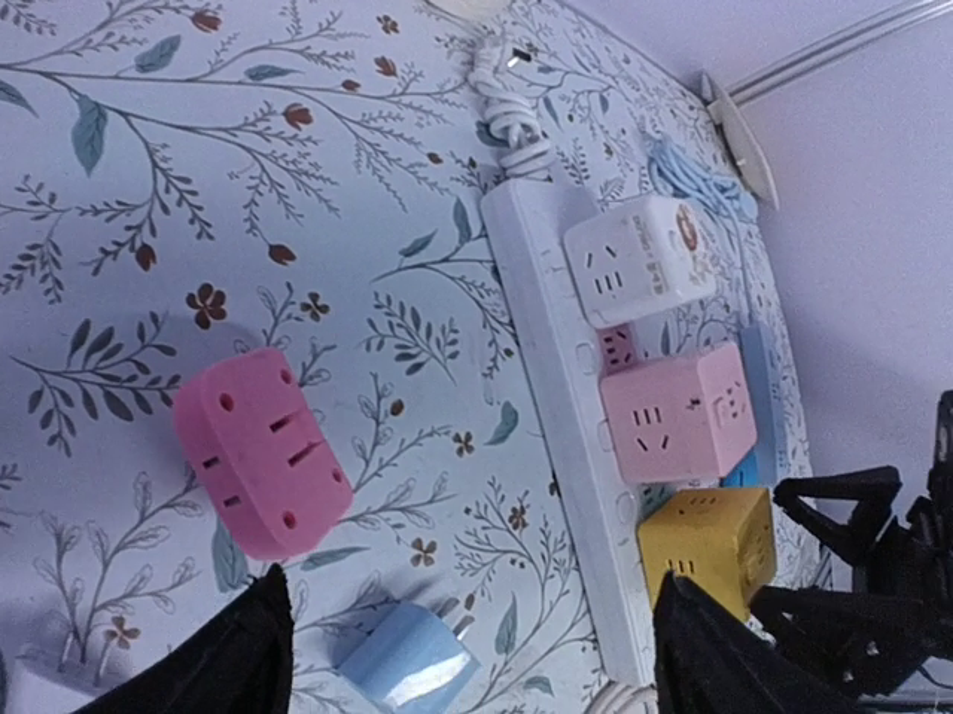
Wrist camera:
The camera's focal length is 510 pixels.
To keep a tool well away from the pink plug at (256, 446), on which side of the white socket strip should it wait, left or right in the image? Right.
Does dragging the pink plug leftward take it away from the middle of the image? Yes.
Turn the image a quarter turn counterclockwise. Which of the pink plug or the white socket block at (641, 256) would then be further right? The pink plug.
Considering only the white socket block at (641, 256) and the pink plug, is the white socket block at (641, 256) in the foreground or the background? The background.
